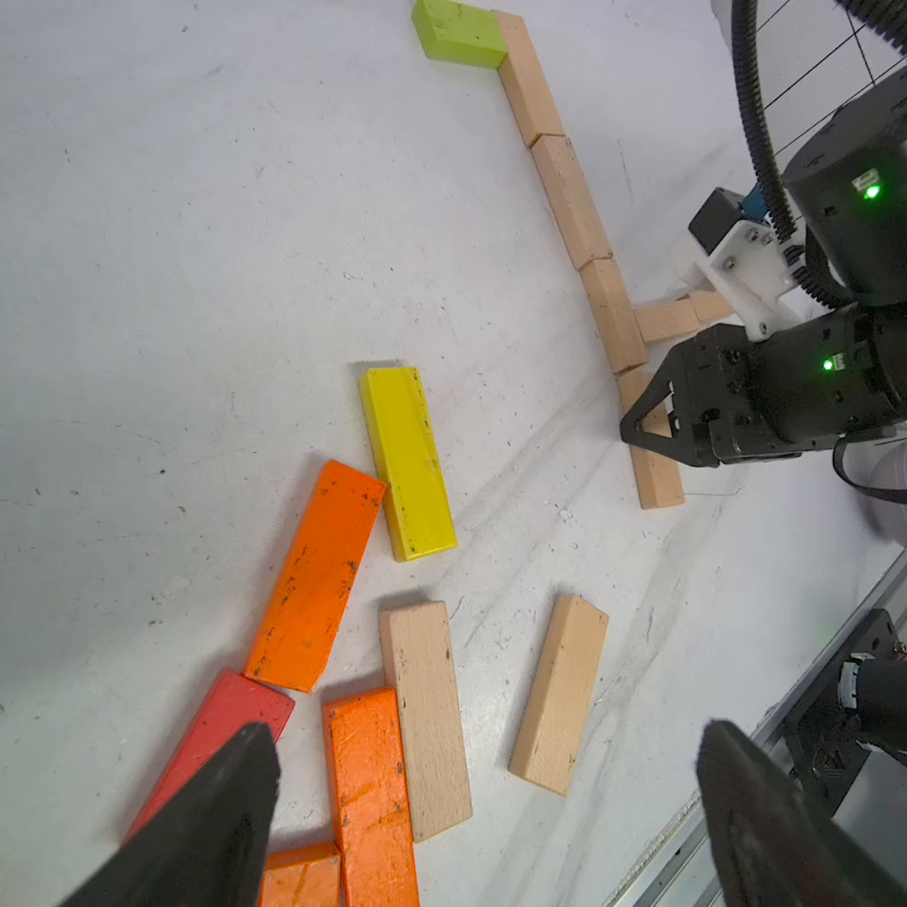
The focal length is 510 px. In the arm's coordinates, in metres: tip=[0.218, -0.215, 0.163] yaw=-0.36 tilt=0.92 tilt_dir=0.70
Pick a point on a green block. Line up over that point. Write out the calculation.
Green block: pixel (459, 34)
Going straight down, the gripper lands at: (295, 680)
Offset right in the picture ~ 0.065 m
Offset up in the picture ~ 0.361 m
Picture right, in the arm's axes = (cos(yaw), sin(yaw)) = (cos(-0.36), sin(-0.36)) = (0.936, -0.352)
Picture up, in the arm's axes = (-sin(yaw), cos(yaw)) = (0.352, 0.936)
Move = offset right * picture right + offset up * picture up = 0.065 * (0.936, -0.352) + 0.361 * (0.352, 0.936) = (0.188, 0.315) m
New position = tip + move = (0.218, -0.215) + (0.188, 0.315) = (0.406, 0.100) m
Distance to move = sqrt(0.188**2 + 0.315**2) = 0.367 m
Lined up already (within 0.02 m)? 0.367 >= 0.02, so no
